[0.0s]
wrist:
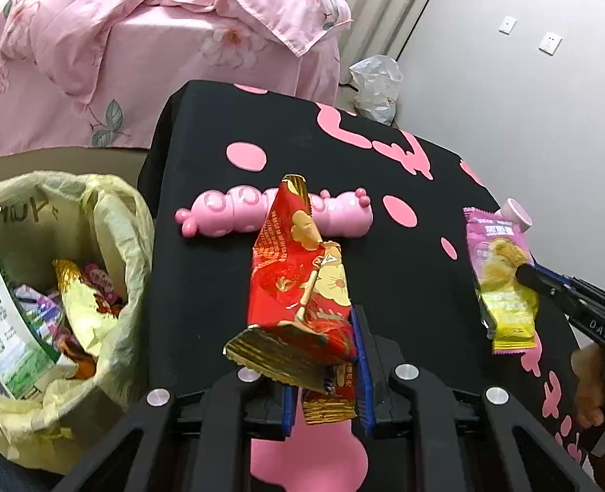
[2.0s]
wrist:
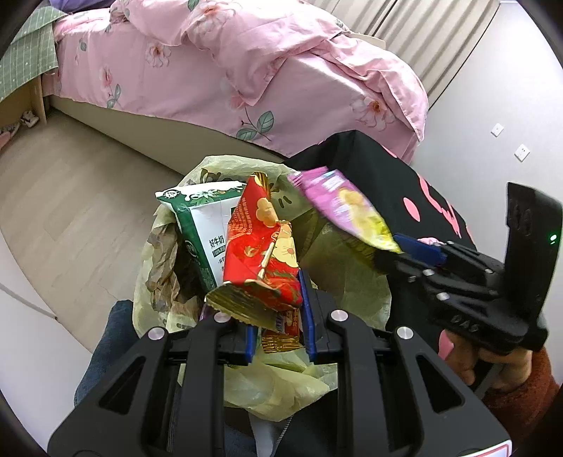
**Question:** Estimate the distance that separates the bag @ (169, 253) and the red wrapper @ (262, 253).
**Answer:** ~0.081m

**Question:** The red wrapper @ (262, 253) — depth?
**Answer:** ~0.082m

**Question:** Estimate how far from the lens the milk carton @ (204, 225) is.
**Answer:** ~0.141m

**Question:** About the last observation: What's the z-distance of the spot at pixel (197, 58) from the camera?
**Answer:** ~0.398m

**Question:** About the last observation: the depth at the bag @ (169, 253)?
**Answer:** ~0.129m

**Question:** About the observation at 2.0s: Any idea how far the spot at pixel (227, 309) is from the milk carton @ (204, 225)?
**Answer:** ~0.086m

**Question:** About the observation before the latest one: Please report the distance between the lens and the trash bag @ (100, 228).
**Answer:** ~0.192m

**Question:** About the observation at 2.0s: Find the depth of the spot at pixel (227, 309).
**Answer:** ~0.067m

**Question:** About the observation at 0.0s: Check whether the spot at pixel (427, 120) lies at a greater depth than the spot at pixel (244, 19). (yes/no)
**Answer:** Yes

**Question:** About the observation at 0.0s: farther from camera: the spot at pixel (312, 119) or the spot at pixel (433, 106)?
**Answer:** The spot at pixel (433, 106)

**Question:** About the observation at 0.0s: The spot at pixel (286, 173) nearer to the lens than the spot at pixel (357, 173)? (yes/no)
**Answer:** Yes

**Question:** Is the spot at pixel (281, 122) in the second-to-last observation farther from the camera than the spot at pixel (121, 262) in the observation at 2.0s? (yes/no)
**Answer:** No

